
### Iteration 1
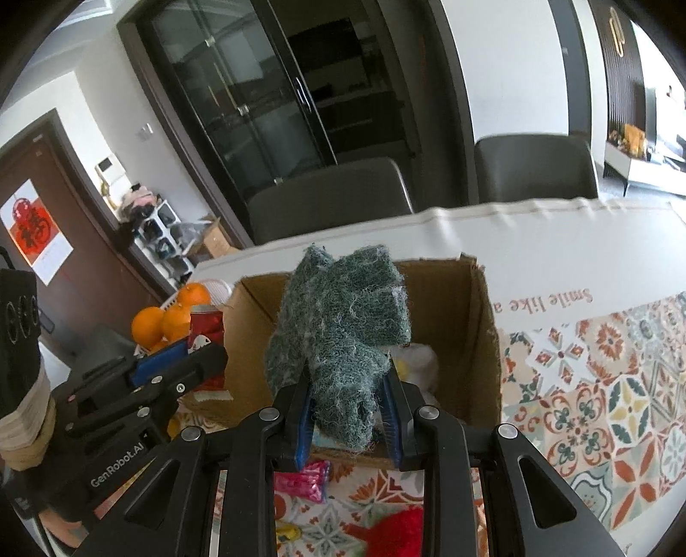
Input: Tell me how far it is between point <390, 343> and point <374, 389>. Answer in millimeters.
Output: 19 mm.

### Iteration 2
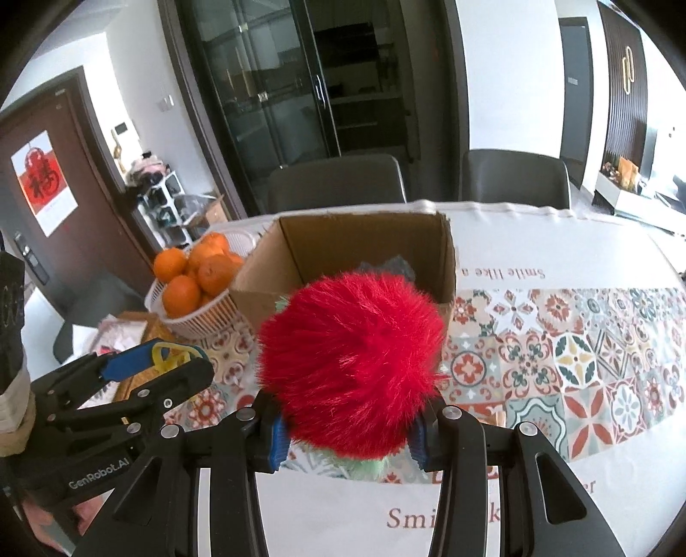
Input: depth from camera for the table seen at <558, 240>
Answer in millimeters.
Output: 440 mm.
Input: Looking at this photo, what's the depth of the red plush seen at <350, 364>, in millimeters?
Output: 75 mm.
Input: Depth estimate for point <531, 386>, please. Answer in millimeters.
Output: 273 mm.
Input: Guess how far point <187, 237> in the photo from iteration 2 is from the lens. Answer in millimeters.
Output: 1635 mm.
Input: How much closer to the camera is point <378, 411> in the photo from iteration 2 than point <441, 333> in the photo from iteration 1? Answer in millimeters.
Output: 189 mm.

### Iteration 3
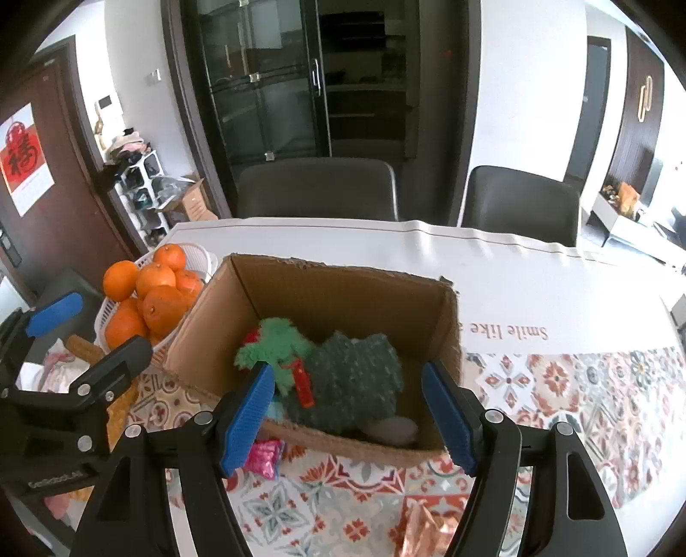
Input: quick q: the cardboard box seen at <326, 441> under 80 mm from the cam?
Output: No.
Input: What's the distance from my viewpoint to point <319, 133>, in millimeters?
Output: 1210 mm.
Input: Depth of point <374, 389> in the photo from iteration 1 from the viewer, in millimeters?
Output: 92 mm.
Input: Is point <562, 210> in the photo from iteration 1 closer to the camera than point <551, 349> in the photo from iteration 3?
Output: No.
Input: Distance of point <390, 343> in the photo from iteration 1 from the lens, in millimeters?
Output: 101 mm.
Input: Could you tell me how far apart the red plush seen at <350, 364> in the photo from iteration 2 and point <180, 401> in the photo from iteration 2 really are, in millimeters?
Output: 98 mm.
